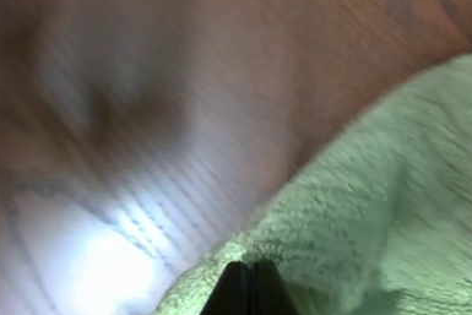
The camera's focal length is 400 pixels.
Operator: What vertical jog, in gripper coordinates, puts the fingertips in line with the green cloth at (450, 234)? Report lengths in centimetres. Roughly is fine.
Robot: It's 5 cm down.
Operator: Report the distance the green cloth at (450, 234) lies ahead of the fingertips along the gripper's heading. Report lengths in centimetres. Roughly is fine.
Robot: About 9 cm along the axis.
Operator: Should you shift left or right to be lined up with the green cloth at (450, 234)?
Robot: Should be right.
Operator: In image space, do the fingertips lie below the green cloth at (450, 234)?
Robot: Yes.
